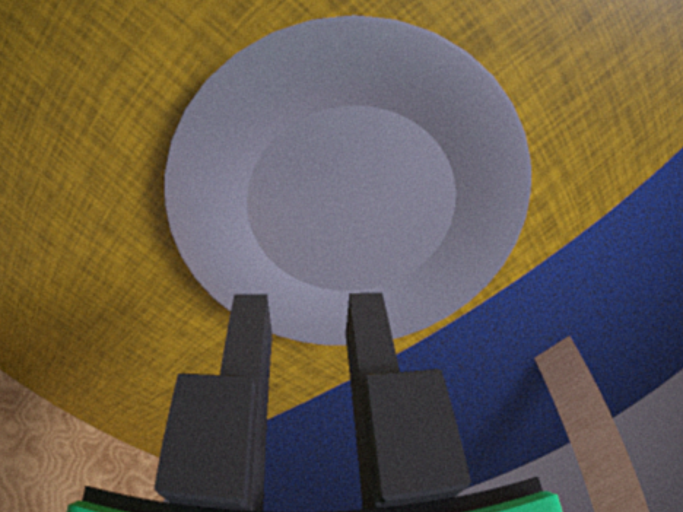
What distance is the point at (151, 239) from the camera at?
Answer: Somewhere near 237 mm.
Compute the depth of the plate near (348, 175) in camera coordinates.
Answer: It's roughly 216 mm from the lens.
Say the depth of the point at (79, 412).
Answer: Approximately 404 mm.
